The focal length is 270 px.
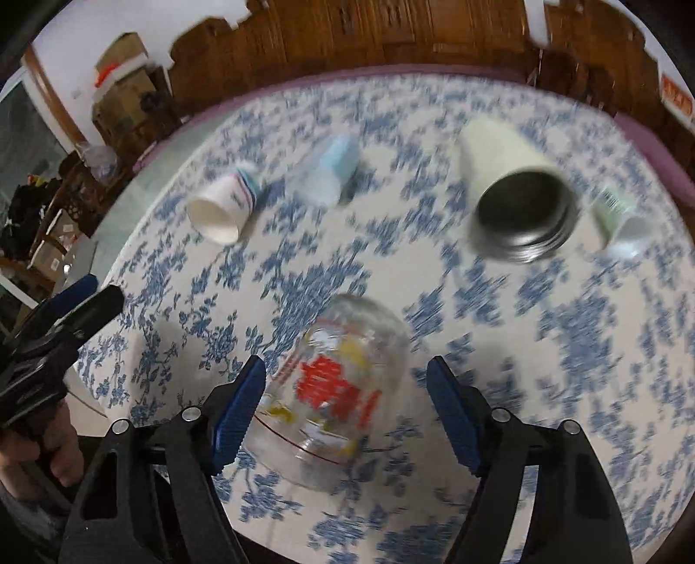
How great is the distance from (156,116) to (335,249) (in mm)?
1906

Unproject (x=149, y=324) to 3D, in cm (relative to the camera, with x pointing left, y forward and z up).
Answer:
(23.4, 25.3, -3.8)

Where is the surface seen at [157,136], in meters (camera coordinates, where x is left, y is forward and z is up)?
(1.247, 1.204, 1.029)

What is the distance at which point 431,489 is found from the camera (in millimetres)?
130

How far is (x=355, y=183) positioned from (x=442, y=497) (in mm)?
302

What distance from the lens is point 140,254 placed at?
1.096ft

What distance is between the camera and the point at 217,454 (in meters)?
0.060

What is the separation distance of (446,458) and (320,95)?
0.662m

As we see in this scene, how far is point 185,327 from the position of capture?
236 mm

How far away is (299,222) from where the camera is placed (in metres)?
0.270

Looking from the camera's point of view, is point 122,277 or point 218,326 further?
point 122,277

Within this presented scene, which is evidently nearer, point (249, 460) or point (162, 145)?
point (249, 460)

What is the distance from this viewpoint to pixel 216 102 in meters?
1.210

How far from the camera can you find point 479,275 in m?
0.195

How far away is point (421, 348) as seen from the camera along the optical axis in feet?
0.588

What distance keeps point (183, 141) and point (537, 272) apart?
2.981 feet

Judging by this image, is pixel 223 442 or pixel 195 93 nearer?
pixel 223 442
